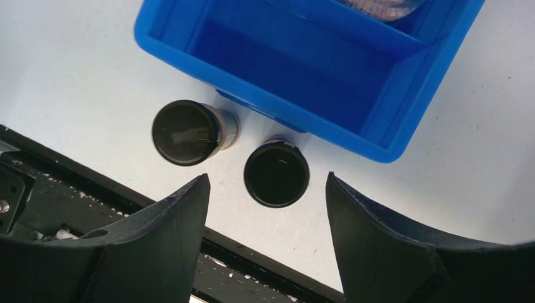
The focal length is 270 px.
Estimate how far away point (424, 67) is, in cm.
18.4
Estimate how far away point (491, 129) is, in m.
0.258
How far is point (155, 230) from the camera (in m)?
0.078
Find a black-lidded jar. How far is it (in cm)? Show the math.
Position in the image: (195, 129)
Edge pixels: (185, 166), (202, 103)
Apparent size = sqrt((202 - 185)**2 + (166 - 103)**2) = 65 px
Physical size ~ 4.0 cm
Depth = focal length * physical size / apparent size = 270 * 4.0 / 65 = 16.6 cm
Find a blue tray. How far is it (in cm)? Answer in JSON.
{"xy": [337, 72], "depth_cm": 25.5}
